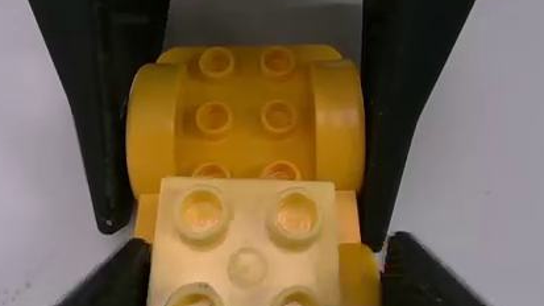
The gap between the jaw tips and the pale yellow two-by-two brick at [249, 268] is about 0.8cm.
